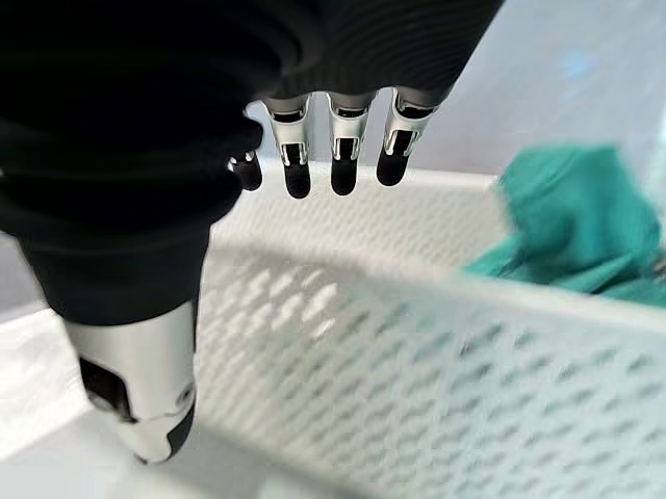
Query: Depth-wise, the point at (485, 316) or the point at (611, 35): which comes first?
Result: The point at (485, 316).
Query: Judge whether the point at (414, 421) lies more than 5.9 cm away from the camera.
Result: Yes.
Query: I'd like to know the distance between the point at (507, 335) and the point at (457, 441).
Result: 4.8 cm.
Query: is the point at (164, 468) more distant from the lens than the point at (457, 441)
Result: Yes.
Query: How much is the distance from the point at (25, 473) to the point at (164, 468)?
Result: 8.9 cm.
